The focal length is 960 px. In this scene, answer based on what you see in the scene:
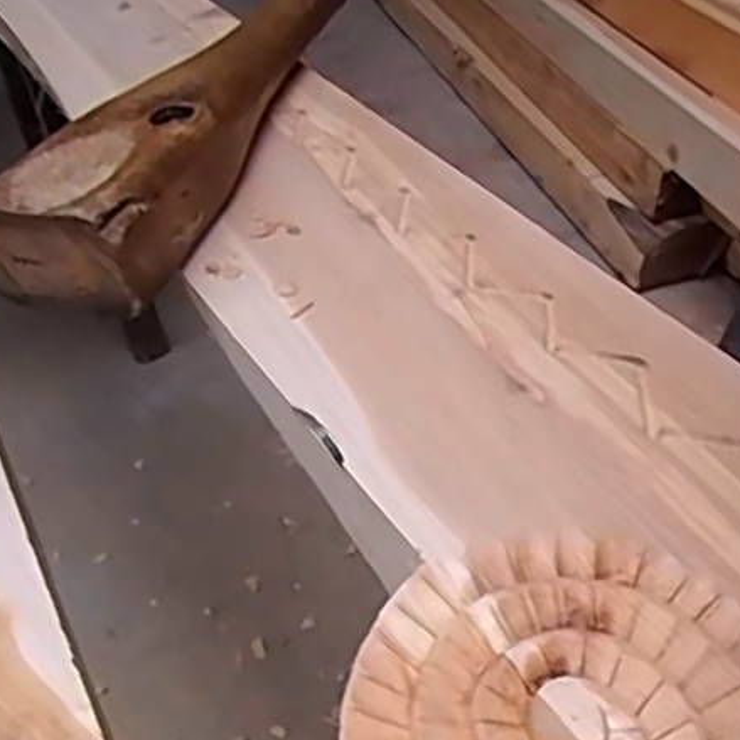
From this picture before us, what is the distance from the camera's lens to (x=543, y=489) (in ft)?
0.917

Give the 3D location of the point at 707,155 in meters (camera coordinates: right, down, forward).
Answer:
(0.403, -0.256, 1.144)

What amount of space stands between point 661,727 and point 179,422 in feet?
3.299

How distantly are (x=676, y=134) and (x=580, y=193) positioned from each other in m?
0.240

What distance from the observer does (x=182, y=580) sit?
99.9cm

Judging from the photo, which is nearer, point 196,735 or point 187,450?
point 196,735

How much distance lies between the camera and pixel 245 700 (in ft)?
2.944

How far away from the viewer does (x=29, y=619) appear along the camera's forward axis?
0.261 metres

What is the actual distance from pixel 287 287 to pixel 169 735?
639 millimetres

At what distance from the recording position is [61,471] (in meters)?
1.120

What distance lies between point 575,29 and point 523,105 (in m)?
0.180

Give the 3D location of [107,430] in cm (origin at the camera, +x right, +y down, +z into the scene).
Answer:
(-32.4, 7.5, 117.3)

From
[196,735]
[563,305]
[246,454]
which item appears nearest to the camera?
[563,305]

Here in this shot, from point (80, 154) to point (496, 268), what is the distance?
0.540 ft

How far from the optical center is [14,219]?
1.097 ft

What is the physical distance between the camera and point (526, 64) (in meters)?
1.598

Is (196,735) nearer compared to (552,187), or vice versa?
(196,735)

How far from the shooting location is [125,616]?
0.964 meters

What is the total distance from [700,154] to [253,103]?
33.65 inches

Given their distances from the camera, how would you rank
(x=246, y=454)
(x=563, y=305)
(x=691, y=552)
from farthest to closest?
(x=246, y=454), (x=563, y=305), (x=691, y=552)

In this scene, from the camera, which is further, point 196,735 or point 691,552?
point 196,735

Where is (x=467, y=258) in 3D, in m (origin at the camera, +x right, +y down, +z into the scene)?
(0.038, -0.043, 0.370)

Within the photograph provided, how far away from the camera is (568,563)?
0.266m
